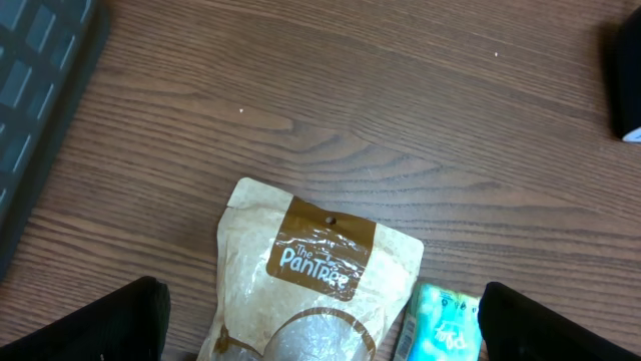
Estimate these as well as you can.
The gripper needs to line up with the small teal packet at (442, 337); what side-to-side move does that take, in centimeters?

8.6 centimeters right

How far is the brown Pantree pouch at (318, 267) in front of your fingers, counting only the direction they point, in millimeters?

approx. 109 millimeters

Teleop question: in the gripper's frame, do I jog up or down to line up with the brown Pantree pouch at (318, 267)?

down

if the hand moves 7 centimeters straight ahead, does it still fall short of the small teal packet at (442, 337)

yes

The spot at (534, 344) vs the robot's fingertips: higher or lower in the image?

lower

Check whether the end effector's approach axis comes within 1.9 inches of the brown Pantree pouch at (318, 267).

no

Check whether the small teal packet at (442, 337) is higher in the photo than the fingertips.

no

